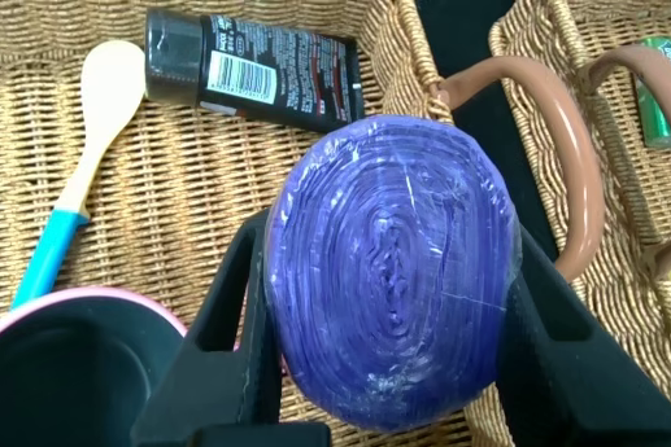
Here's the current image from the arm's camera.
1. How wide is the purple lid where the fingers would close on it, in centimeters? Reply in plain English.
5.1 cm, roughly.
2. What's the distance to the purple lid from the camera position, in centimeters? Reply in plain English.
Depth: 8.4 cm.
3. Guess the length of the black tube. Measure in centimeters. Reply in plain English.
12.8 cm.
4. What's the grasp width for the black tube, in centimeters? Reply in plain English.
Somewhere near 5.3 cm.
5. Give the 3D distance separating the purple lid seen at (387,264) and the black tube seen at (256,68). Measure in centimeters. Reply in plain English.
It comes to 18.5 cm.
